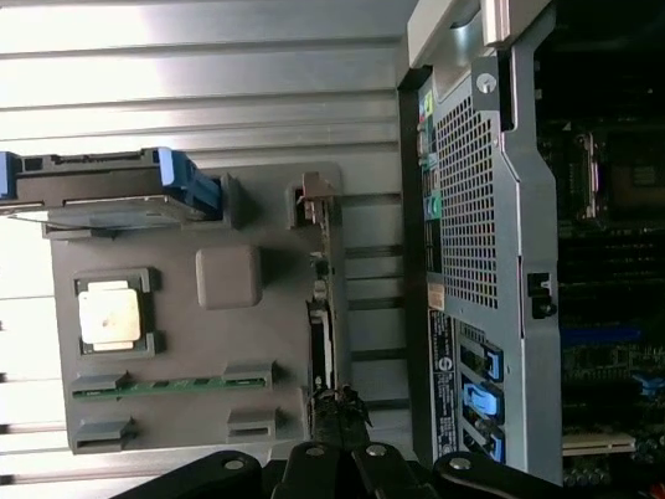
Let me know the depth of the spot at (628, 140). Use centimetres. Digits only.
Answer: 36.9
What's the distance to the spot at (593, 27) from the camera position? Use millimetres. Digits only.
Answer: 333
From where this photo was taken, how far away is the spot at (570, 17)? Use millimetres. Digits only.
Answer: 311
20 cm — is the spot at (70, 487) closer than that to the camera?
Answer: no
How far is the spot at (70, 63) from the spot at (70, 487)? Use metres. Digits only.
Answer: 0.325
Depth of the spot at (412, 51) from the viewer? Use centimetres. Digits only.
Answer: 31.8
